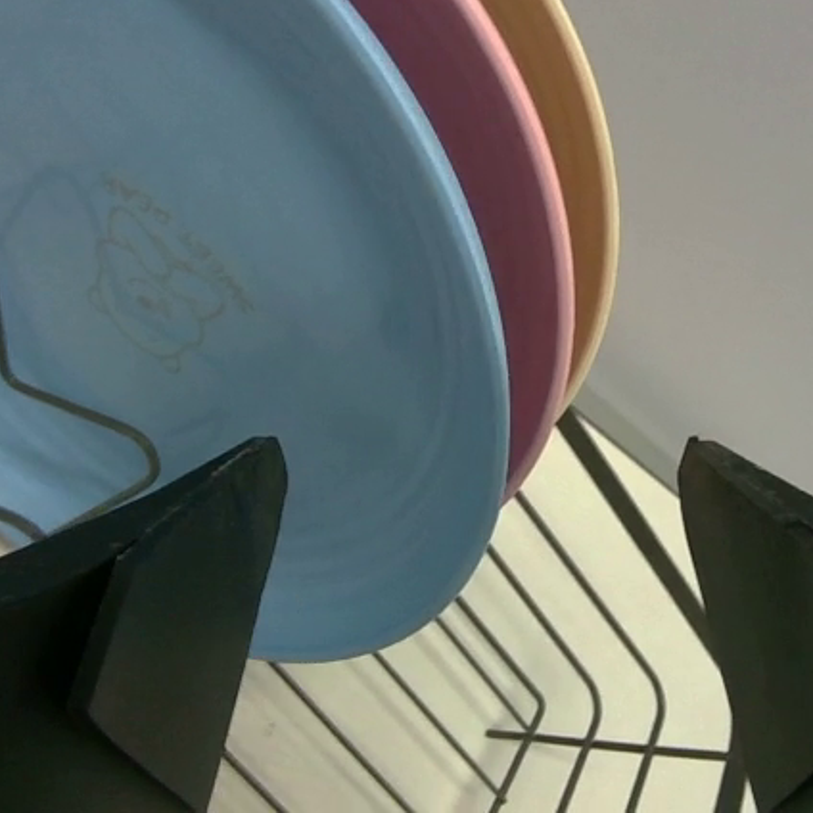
**To line up with the cream plate @ (576, 123), should the gripper slide right or left?
Options: right | left**
right

**Along the gripper's pointing axis, does a displacement of 8cm leave the fingertips short of the plane level with the cream plate @ (576, 123)?
Options: Yes | No**
No

**In the direction the gripper is pointing, would moving 4.3cm leave the fingertips short of the pink plate @ (487, 181)?
Options: No | Yes**
No

